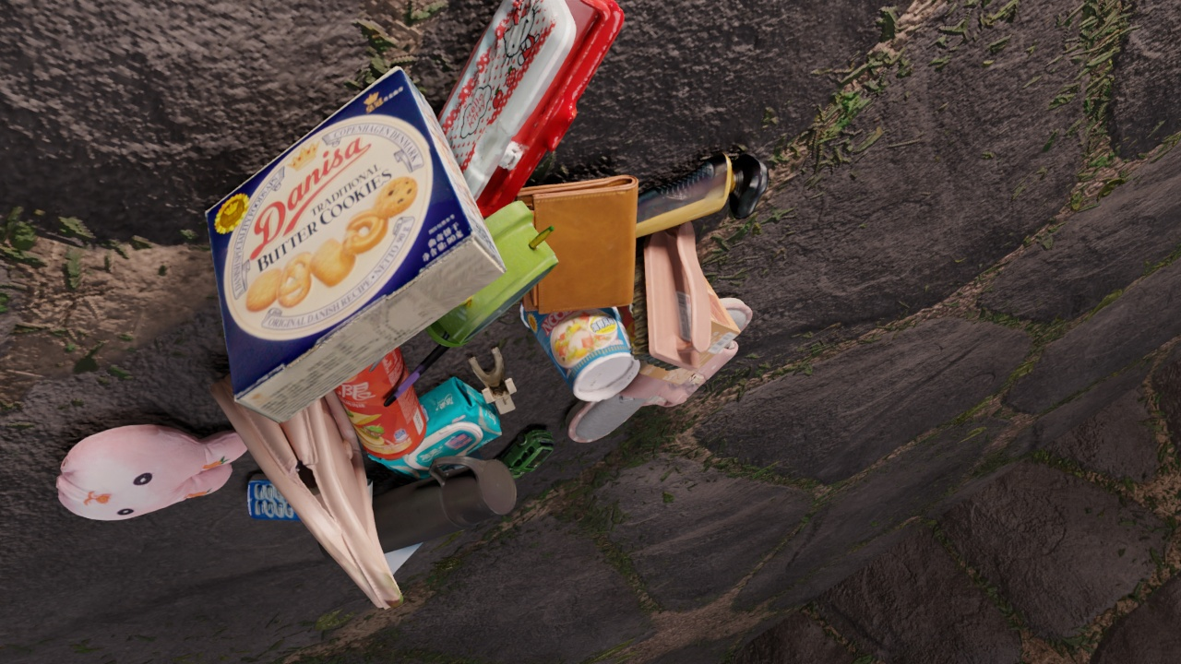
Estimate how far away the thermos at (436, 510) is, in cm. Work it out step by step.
Edge pixels: (374, 520), (511, 474)
True span across the view ≈ 15.8 cm
Span in pixels = sqrt((511 - 374)^2 + (520 - 474)^2) = 145 px
Focal length ≈ 850 px
Depth = focal length * true span / span in pixels = 850 * 15.8 / 145 = 92.6 cm
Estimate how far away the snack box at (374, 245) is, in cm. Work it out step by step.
Edge pixels: (223, 335), (460, 168)
True span across the view ≈ 19.1 cm
Span in pixels = sqrt((460 - 223)^2 + (335 - 168)^2) = 290 px
Depth = focal length * true span / span in pixels = 850 * 19.1 / 290 = 56.0 cm
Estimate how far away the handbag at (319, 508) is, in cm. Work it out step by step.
Edge pixels: (227, 378), (375, 605)
True span across the view ≈ 23.8 cm
Span in pixels = sqrt((375 - 227)^2 + (605 - 378)^2) = 271 px
Depth = focal length * true span / span in pixels = 850 * 23.8 / 271 = 74.6 cm
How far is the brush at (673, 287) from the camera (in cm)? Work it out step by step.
Edge pixels: (681, 224), (689, 369)
True span across the view ≈ 13.8 cm
Span in pixels = sqrt((689 - 681)^2 + (369 - 224)^2) = 145 px
Depth = focal length * true span / span in pixels = 850 * 13.8 / 145 = 80.9 cm
